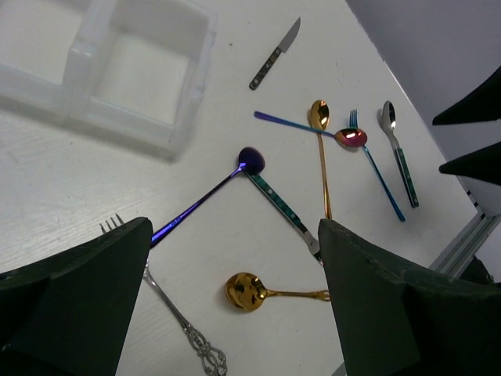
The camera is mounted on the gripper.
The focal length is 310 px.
Sideways move to line up with the gold spoon at [247, 293], please. -> 0.8 cm to the right
Please tell me the depth of the teal-handled knife at [294, 221] as seen from the camera. -> 42.0 cm
What's the camera's distance to the purple-blue spoon at [251, 160]? -> 41.7 cm
How long is a straight line from the fingertips to the silver fork at [213, 358]? -> 23.8 cm
